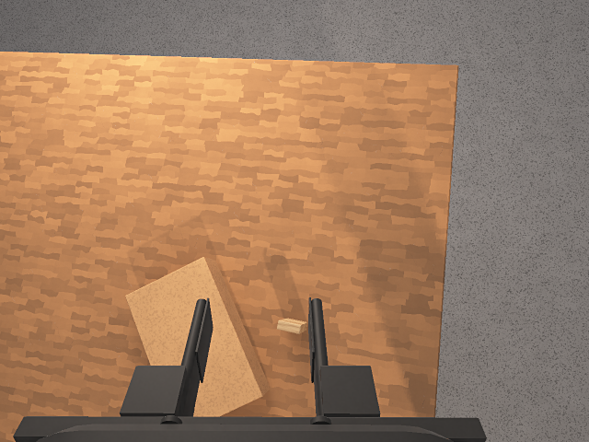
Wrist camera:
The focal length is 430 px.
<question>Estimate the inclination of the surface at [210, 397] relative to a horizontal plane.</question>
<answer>Around 0 deg</answer>
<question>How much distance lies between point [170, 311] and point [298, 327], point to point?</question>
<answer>Around 17 centimeters</answer>
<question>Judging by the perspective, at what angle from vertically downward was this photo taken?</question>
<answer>Around 13 deg</answer>
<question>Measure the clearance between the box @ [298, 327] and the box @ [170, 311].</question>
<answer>Around 5 centimeters</answer>
